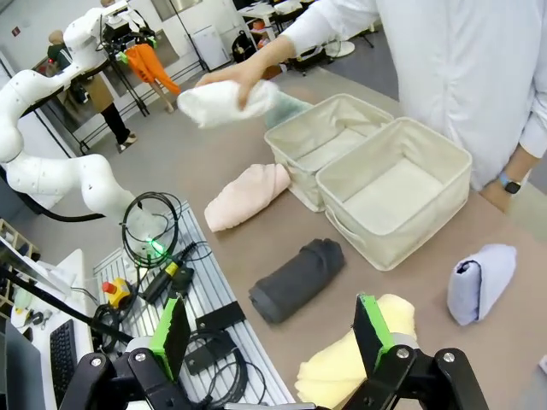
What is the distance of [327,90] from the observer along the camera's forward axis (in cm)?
272.5

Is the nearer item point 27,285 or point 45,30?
point 27,285

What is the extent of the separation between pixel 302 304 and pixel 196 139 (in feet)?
8.773

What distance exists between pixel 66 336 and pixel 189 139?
246.8cm

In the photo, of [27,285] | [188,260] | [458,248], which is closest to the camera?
[27,285]

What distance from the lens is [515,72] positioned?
1.312 ft

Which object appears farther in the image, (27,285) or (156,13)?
(156,13)

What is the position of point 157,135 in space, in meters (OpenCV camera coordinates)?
(-1.355, -0.889, 3.371)

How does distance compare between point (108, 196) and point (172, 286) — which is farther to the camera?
point (172, 286)

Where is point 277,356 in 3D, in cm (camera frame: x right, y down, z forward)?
(0.7, 28.7, 56.6)

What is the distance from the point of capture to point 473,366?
42.2 cm

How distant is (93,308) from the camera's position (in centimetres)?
96.5

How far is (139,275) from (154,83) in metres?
3.276

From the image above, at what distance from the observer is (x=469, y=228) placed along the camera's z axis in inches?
22.92

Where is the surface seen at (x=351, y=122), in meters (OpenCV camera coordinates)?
(0.230, -0.262, 0.868)

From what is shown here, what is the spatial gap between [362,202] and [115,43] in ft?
2.619

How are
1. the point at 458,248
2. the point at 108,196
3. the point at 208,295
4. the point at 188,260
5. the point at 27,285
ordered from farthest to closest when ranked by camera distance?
the point at 188,260 → the point at 208,295 → the point at 108,196 → the point at 458,248 → the point at 27,285

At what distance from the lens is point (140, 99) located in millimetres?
3963

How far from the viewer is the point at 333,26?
2.111 ft

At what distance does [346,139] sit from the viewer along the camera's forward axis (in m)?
0.871

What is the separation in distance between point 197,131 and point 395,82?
79.25 inches

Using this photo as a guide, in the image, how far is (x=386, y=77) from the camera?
8.488 feet

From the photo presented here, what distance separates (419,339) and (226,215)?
1.705ft
